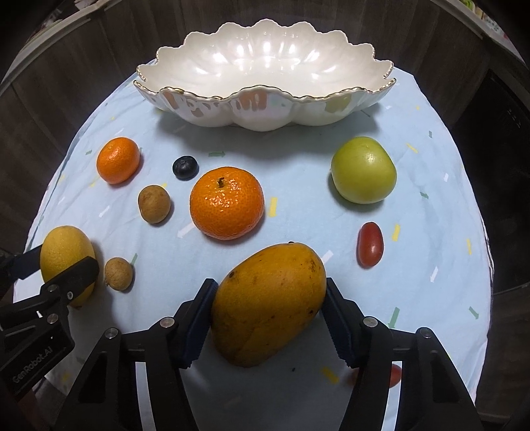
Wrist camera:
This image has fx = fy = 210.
The citrus fruit at pixel (227,204) measures 4.4 cm across.
Of the citrus fruit at pixel (227,204) and the white scalloped bowl at pixel (264,77), nearest the camera position is the citrus fruit.
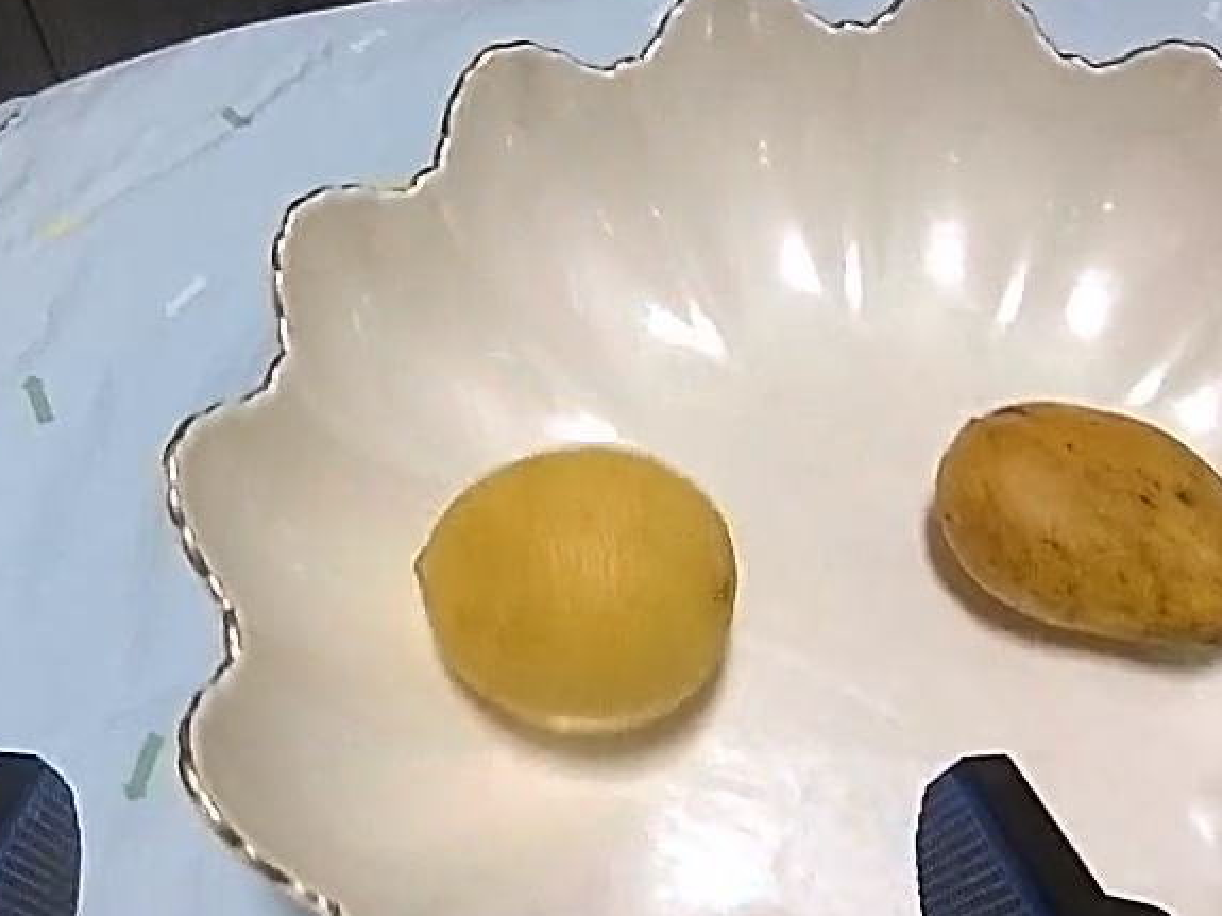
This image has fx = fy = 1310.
The lemon at pixel (576,589) measures 5.7 cm across.
Of the lemon at pixel (576,589) and the white scalloped bowl at pixel (766,253), nearest the camera position is the lemon.
